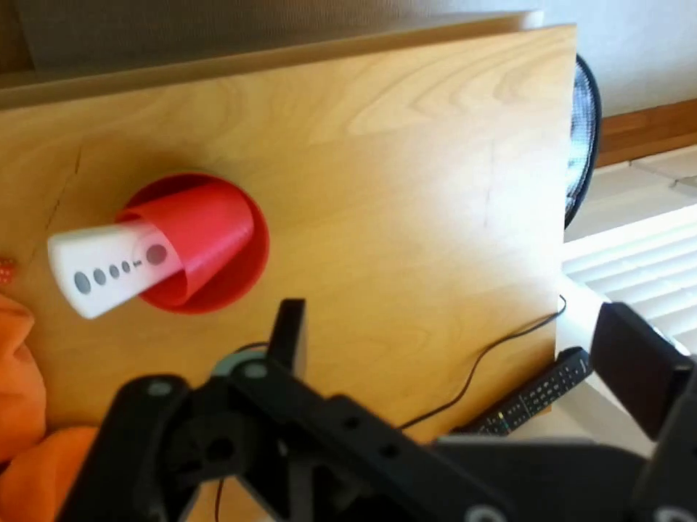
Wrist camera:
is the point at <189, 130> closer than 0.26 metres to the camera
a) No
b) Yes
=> a
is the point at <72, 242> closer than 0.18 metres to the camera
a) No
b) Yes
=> a
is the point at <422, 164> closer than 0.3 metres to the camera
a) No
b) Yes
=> a
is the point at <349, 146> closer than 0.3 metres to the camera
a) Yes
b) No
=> b
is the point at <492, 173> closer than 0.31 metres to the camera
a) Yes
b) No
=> b
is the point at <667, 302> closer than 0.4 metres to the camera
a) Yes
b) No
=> b
